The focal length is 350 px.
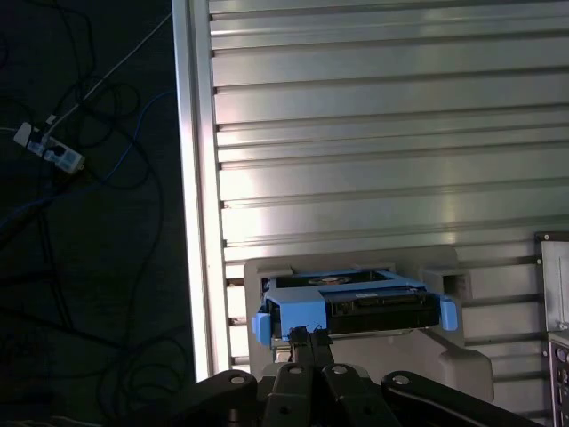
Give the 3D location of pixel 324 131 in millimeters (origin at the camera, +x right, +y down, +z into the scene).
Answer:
(41, -89, 364)

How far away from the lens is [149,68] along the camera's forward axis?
1.187 m

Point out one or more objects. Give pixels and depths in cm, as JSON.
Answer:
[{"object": "grey holder", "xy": [444, 360], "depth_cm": 21.9}, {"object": "slatted aluminium table", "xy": [373, 133], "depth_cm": 36.4}, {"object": "disk", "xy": [373, 310], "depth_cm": 20.5}, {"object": "white power strip", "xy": [49, 147], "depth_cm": 113.5}]

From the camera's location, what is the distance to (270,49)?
0.365 m

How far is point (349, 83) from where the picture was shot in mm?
366

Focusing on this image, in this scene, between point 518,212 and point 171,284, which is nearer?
point 518,212

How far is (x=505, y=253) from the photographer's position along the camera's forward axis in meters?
0.363

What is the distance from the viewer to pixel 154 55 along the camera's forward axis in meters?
1.189

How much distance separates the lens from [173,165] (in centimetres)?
117.7

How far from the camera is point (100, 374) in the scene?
1147 mm

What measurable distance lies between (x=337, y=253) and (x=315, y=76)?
18.5 cm

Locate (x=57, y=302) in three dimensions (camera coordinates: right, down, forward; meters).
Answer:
(-0.746, 0.276, 1.144)

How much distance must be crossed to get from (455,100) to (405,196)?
115mm

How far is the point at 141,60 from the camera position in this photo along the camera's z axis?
1187 mm

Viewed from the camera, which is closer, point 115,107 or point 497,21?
point 497,21

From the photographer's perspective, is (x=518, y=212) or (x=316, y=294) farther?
(x=518, y=212)

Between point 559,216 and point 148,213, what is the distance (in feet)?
3.578

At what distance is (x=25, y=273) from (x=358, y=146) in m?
1.238
